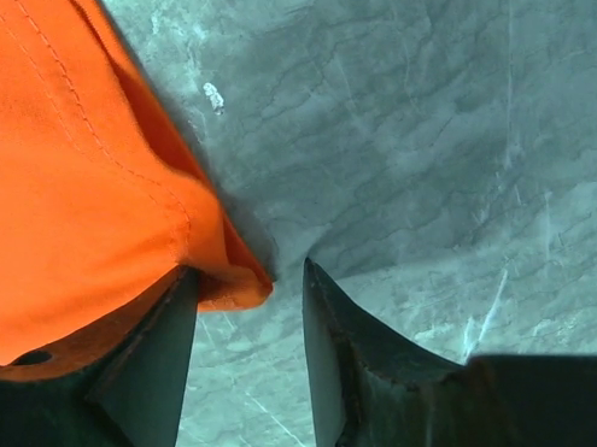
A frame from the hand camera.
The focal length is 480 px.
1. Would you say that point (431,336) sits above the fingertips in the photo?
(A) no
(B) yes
A
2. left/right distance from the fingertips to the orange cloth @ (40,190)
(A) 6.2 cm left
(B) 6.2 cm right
A
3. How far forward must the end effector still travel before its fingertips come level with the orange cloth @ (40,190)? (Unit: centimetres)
1.3 cm
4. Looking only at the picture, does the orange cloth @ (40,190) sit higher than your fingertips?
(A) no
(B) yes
B
